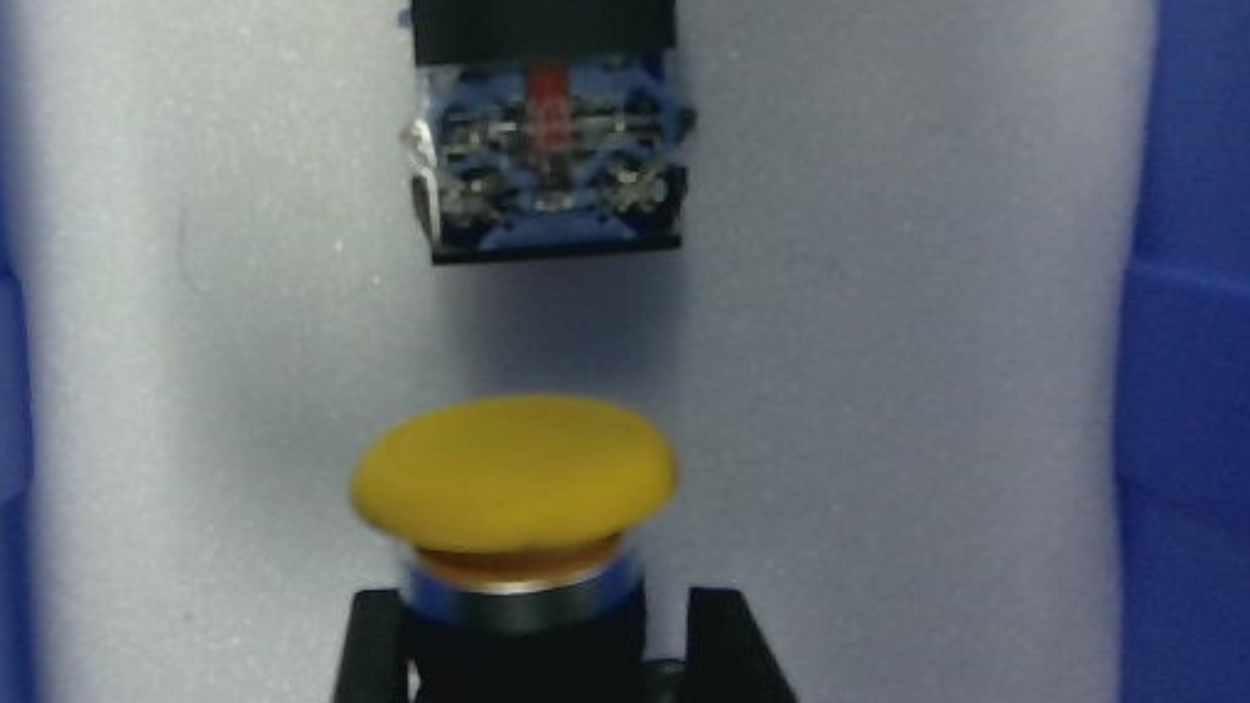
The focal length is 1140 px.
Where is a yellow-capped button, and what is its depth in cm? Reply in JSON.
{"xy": [504, 473], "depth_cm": 14.0}
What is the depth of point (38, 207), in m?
0.175
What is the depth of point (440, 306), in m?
0.176
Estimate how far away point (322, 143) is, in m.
0.174
